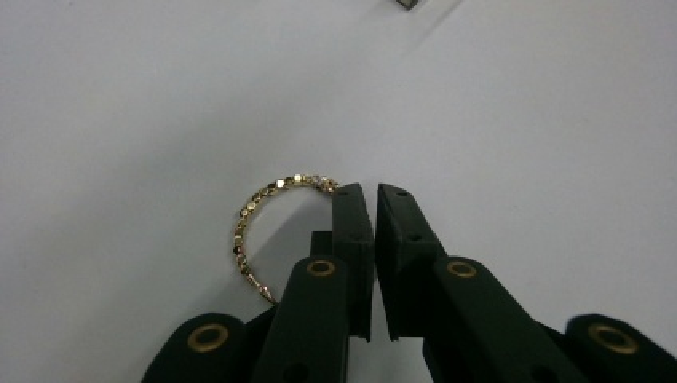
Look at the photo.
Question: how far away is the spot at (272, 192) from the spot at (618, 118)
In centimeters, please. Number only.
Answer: 14.9

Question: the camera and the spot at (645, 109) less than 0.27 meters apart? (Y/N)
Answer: Y

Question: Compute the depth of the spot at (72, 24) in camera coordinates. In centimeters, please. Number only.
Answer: 12.7

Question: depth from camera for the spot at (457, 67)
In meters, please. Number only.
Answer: 0.144

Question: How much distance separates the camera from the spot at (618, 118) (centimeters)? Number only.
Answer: 14.7

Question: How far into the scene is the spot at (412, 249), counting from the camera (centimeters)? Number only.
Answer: 7.3

